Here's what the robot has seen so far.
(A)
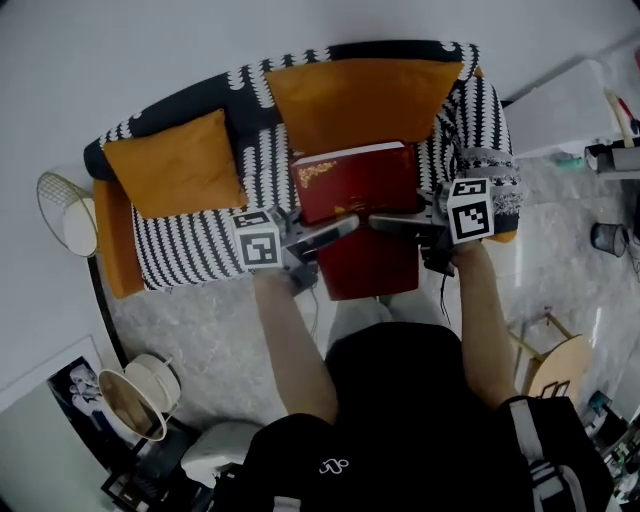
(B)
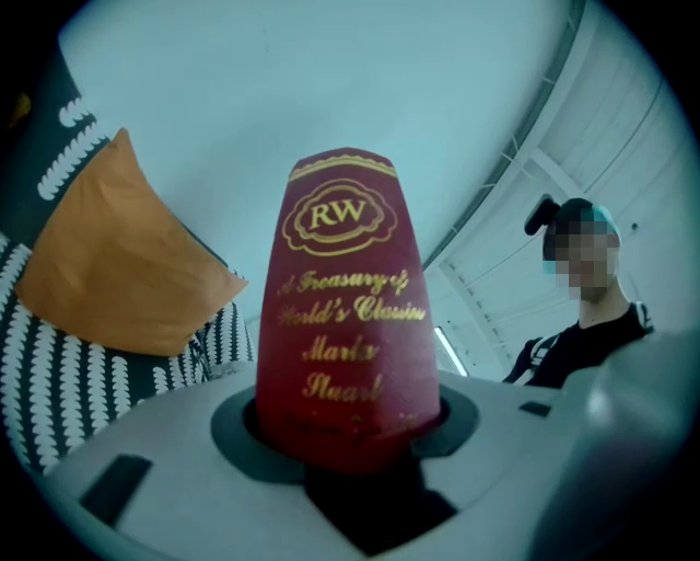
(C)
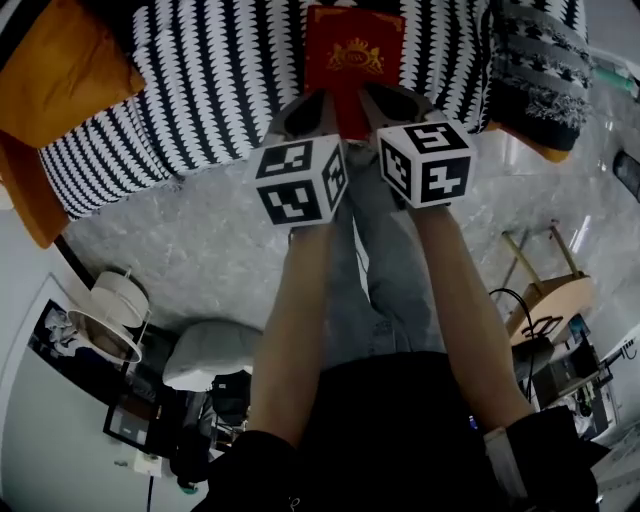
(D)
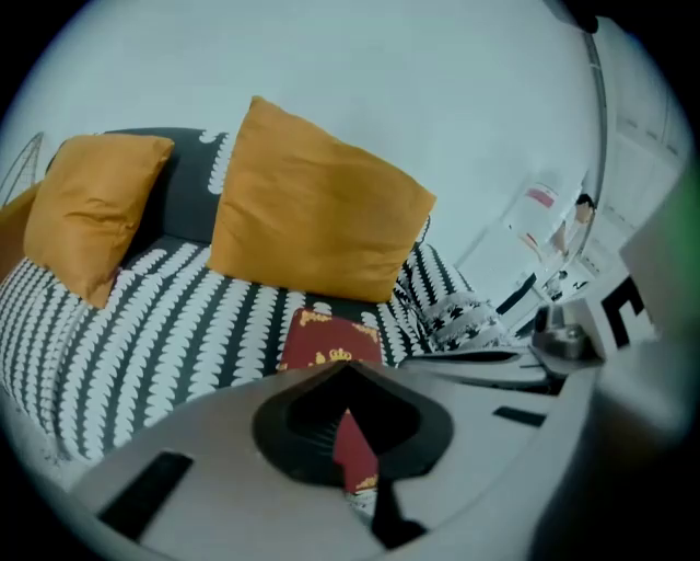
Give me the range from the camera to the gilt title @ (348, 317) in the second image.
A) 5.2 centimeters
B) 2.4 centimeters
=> A) 5.2 centimeters
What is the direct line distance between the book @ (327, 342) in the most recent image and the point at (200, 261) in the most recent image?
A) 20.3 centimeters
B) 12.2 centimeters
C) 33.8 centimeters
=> C) 33.8 centimeters
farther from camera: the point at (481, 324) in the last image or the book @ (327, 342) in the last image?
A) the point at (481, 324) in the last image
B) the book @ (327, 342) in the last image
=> A) the point at (481, 324) in the last image
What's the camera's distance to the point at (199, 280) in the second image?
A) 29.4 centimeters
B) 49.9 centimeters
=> A) 29.4 centimeters
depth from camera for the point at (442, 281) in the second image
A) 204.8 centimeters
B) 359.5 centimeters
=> A) 204.8 centimeters
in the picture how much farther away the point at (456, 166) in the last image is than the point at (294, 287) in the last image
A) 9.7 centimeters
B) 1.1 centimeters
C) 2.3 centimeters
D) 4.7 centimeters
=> A) 9.7 centimeters
